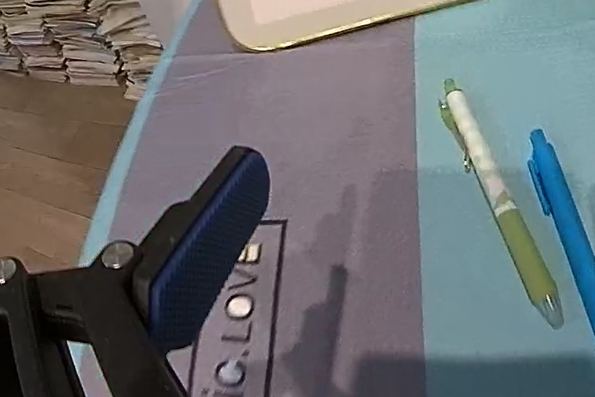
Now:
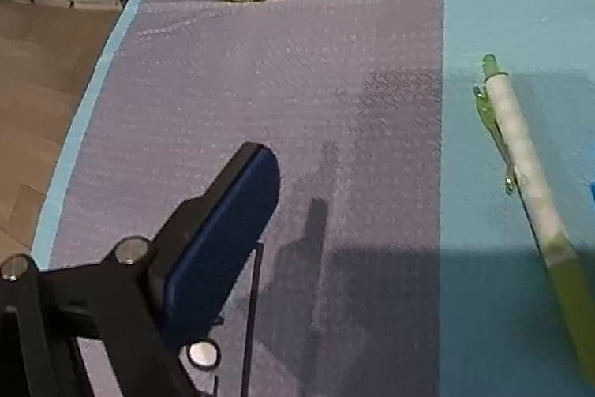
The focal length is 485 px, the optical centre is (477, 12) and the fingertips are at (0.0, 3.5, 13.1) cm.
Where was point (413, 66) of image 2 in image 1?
[391, 91]
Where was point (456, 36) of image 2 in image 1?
[424, 68]
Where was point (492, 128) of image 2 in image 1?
[452, 127]
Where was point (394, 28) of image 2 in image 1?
[377, 66]
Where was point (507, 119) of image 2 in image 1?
[462, 119]
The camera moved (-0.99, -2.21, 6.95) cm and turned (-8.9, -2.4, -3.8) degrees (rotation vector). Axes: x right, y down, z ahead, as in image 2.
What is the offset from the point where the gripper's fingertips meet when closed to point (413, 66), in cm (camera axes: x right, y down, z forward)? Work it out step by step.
Same point in image 1: (391, 91)
Lens distortion: small
With the camera's turn undone = (391, 91) rotated by (8.9, 2.4, 3.8) degrees = (410, 10)
Shift in y = 10 - 66 = -56 px
Pixels from centre = 10 - 12 = -2 px
Depth = (focal length · move down - pixels from centre · move ahead) / shift = (485 · (-2.21) - (-2) · 6.95) / (-56) = (-1071.85 - (-13.9)) / (-56) = -1057.95 / (-56) = 18.9 cm
Right of the camera = (x - centre x) · depth / focal length = (413 - 477) · 18.9 / 485 = -2.5 cm
Down from the camera = (y - centre y) · depth / focal length = (66 - 12) · 18.9 / 485 = 2.1 cm
Offset = (right, down, depth) - fingertips = (-2.5, 2.1, 18.9) - (0.0, 3.5, 13.1) = (-2.5, -1.4, 5.8) cm
Between the fingers? no
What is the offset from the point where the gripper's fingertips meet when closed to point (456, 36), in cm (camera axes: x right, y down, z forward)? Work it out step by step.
Same point in image 1: (424, 68)
Lens distortion: small
With the camera's turn undone = (424, 68) rotated by (8.9, 2.4, 3.8) degrees = (444, -11)
Shift in y = -11 - 36 = -47 px
Pixels from centre = -11 - 12 = -23 px
Depth = (focal length · move down - pixels from centre · move ahead) / shift = (485 · (-2.21) - (-23) · 6.95) / (-47) = (-1071.85 - (-159.85)) / (-47) = -912 / (-47) = 19.4 cm
Right of the camera = (x - centre x) · depth / focal length = (456 - 477) · 19.4 / 485 = -0.8 cm
Down from the camera = (y - centre y) · depth / focal length = (36 - 12) · 19.4 / 485 = 1.0 cm
Offset = (right, down, depth) - fingertips = (-0.8, 1.0, 19.4) - (0.0, 3.5, 13.1) = (-0.8, -2.5, 6.3) cm
Between the fingers? no
